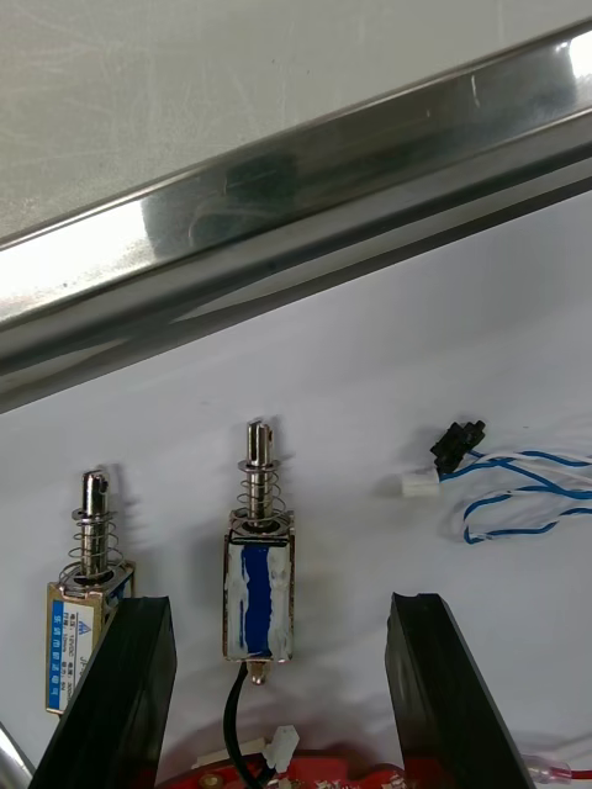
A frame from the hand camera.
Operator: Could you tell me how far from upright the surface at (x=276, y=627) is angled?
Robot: 82 degrees
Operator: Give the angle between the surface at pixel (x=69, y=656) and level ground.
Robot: 13 degrees
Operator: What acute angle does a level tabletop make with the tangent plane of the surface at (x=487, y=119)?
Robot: 2 degrees
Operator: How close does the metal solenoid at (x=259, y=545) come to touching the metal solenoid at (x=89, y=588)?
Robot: 2.2 centimetres
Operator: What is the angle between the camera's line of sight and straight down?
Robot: 16 degrees
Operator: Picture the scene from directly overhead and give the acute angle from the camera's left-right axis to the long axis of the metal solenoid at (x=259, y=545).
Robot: 88 degrees
